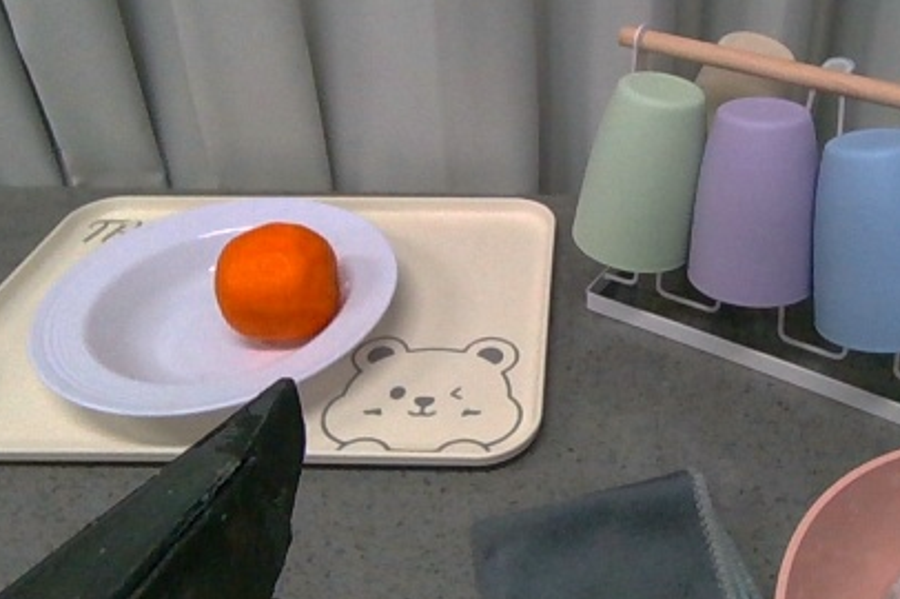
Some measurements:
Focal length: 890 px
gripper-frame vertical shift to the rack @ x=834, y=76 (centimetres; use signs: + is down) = +12
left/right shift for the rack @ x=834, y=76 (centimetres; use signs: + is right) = +14
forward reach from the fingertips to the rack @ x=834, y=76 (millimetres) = 403
